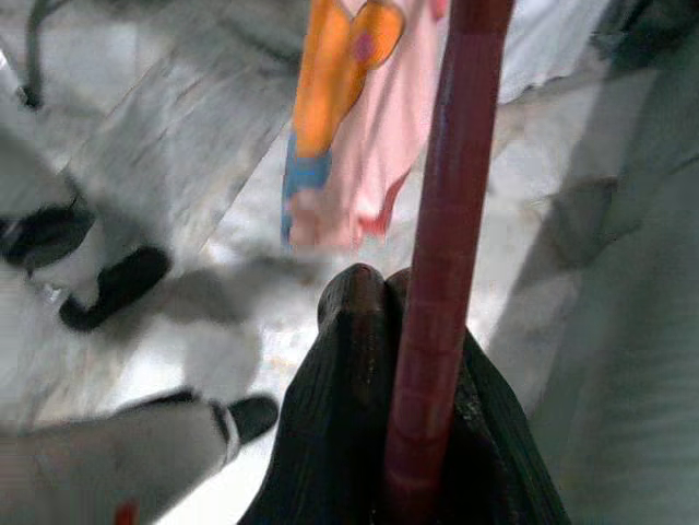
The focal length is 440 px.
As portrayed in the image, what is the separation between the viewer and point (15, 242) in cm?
39.5

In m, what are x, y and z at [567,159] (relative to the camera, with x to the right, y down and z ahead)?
(0.455, -0.211, 0.917)

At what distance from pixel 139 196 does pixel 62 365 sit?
306mm

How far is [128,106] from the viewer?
848 mm

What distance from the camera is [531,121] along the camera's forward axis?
0.937 metres

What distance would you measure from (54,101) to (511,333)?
957 mm

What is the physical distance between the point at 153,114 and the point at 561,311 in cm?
85.7

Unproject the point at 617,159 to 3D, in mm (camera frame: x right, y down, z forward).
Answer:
(568, -215, 930)

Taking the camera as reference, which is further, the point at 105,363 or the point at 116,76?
the point at 116,76

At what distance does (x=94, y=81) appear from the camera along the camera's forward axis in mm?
860

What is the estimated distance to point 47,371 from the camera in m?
0.687

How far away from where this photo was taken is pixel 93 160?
0.805 meters

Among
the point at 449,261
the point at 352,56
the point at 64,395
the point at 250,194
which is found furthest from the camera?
the point at 250,194

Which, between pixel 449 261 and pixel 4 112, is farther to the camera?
pixel 4 112

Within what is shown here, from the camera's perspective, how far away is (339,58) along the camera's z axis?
31.2 centimetres

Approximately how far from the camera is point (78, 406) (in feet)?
2.214

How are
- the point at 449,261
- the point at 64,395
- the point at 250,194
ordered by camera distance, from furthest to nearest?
the point at 250,194, the point at 64,395, the point at 449,261

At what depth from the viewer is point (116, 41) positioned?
2.937ft

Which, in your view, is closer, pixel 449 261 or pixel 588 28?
pixel 449 261

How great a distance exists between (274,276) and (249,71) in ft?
1.454

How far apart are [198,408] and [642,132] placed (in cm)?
80.5

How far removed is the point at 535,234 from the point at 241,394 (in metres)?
0.614

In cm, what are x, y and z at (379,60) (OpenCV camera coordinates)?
(2.1, -14.2, 31.4)
